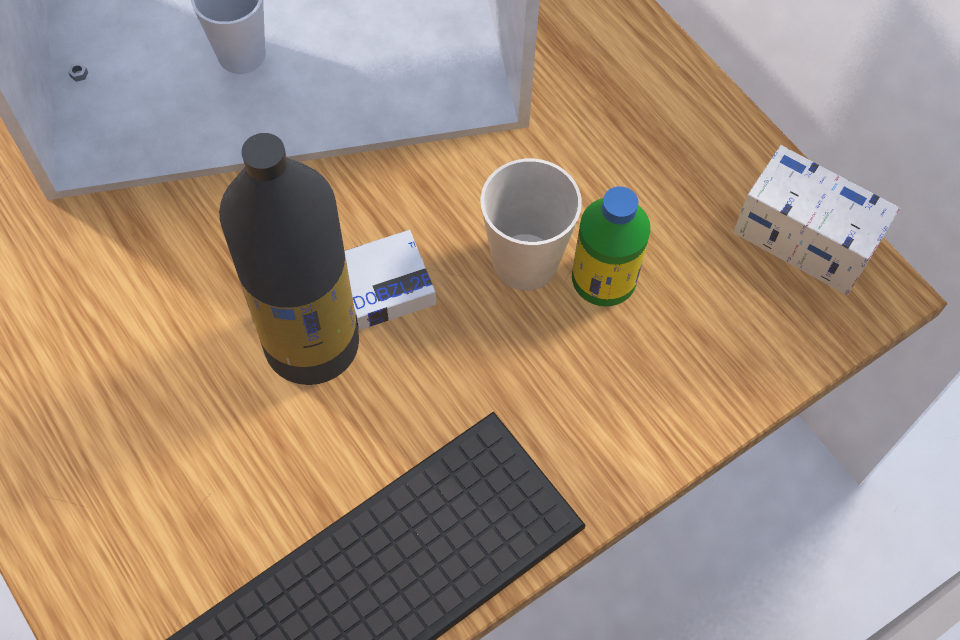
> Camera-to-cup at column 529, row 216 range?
~1.18 m
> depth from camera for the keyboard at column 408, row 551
~1.05 m
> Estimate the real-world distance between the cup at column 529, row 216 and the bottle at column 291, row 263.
~0.31 m
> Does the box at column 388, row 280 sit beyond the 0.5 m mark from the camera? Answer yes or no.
yes
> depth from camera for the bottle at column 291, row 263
~0.93 m
